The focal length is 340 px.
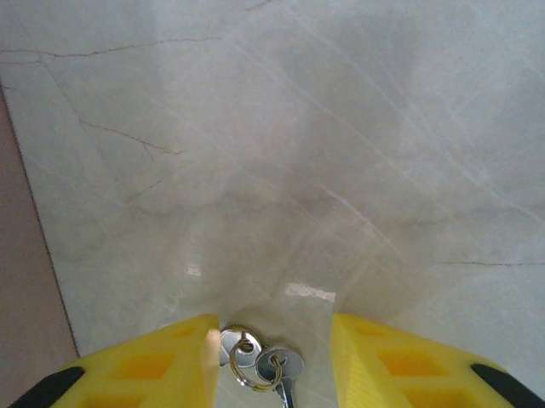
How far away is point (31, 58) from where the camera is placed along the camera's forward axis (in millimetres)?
81

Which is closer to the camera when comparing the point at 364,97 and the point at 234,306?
the point at 364,97

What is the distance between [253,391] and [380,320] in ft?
0.161

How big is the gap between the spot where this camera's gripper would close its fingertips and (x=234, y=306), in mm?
13

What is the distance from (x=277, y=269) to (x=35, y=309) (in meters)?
0.073

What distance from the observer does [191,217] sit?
88mm

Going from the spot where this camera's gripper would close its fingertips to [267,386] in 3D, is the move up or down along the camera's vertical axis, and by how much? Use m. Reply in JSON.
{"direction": "down", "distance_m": 0.019}

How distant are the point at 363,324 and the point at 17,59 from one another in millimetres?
107

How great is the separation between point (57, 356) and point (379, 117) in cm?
11.9

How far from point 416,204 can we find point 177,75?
0.062 metres

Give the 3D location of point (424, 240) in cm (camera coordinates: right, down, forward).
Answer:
(3.7, 0.8, 7.9)

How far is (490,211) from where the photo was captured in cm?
7.4

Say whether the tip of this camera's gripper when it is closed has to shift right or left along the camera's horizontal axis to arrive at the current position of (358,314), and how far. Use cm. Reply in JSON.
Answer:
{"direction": "right", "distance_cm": 2.3}

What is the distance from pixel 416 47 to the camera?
0.214ft

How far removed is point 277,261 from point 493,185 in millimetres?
53

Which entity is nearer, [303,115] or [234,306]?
[303,115]

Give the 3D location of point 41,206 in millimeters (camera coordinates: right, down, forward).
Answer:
(-66, 1, 96)

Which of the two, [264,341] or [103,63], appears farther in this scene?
[264,341]

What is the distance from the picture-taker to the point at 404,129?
71mm

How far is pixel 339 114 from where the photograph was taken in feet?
0.238

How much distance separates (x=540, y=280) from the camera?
7.7cm

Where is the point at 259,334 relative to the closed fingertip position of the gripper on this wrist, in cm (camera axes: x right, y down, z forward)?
(-0.4, 0.3, 0.6)

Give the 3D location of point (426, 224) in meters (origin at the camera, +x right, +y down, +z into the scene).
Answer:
(0.037, 0.005, 0.078)

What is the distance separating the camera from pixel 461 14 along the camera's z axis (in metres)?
0.062

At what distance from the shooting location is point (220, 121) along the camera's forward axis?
0.255ft
